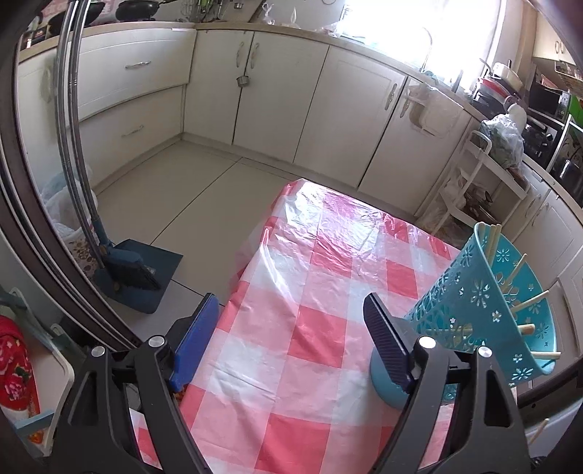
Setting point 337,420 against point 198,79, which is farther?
point 198,79

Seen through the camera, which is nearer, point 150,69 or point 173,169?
point 150,69

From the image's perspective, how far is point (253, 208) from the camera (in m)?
0.993

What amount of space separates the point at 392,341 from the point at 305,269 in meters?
0.192

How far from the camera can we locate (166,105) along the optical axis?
945 millimetres

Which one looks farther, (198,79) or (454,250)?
(198,79)

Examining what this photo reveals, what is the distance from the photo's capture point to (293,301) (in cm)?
23.0

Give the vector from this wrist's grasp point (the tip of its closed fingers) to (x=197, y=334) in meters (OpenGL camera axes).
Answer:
(-0.039, -0.007, 0.047)

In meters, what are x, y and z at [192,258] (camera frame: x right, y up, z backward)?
(-0.342, -0.076, -0.742)

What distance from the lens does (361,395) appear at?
17.1cm

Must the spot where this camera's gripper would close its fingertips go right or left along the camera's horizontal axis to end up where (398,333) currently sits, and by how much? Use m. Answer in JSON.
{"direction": "right", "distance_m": 0.042}

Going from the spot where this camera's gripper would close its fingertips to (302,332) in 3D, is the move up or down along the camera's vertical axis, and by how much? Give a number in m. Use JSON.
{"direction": "down", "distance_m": 0.060}

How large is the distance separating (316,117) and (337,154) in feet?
0.716

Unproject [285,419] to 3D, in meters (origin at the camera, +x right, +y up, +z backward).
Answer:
(-0.004, -0.155, -0.144)

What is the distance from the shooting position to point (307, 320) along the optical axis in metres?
0.218

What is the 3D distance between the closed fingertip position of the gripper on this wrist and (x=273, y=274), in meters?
0.115

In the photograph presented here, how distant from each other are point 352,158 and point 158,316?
1.087 metres

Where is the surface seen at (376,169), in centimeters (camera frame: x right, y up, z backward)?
(45.3, 34.9, -106.8)

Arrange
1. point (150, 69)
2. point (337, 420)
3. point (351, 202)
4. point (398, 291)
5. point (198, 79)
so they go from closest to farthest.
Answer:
point (337, 420)
point (398, 291)
point (351, 202)
point (150, 69)
point (198, 79)

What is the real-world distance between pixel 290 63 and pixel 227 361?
1.139m

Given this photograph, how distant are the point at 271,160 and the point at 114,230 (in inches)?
35.10

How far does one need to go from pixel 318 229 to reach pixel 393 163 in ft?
3.044

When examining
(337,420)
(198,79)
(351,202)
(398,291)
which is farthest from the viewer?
(198,79)

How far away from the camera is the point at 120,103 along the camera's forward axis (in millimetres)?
629

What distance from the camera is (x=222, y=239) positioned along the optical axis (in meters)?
0.836

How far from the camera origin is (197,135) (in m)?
1.224

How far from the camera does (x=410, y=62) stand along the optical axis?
100.4 cm
